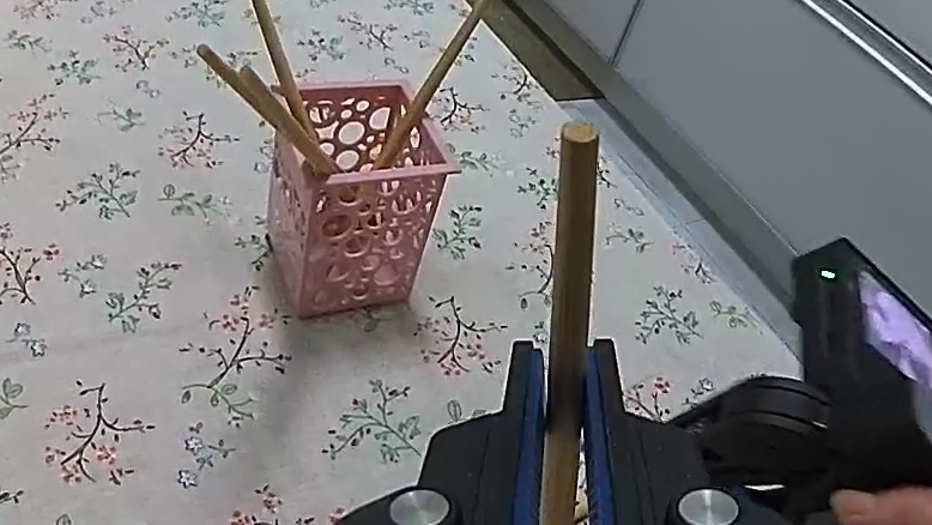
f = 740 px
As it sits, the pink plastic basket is 94 mm tall.
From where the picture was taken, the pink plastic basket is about 351 mm away.
